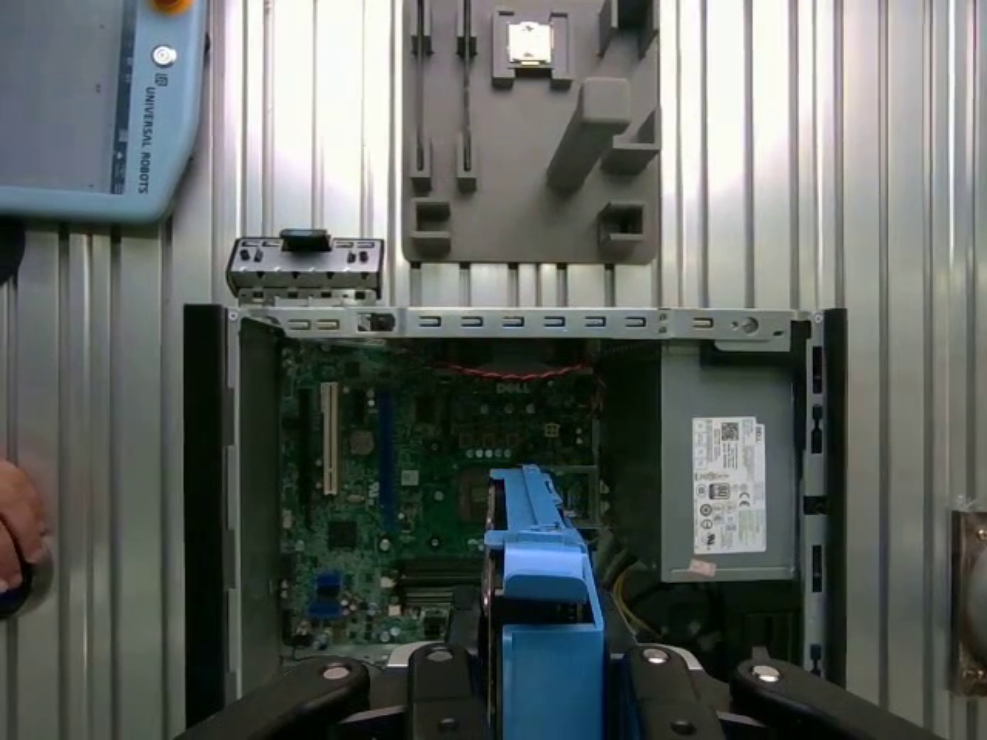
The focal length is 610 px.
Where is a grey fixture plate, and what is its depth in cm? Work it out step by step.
Location: (534, 139)
Edge pixels: (403, 132), (660, 132)
Apparent size = 660 − 403 = 257 px
Actual size ≈ 20.1 cm
Depth = focal length × actual size / apparent size = 610 × 20.1 / 257 = 47.7 cm
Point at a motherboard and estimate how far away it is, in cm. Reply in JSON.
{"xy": [403, 463], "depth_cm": 47.7}
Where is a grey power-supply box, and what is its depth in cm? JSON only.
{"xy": [728, 478], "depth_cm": 34.7}
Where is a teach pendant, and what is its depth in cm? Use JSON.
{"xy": [91, 93], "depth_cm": 45.2}
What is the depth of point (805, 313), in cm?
34.0
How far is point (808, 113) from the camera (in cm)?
51.7
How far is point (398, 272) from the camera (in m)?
0.497
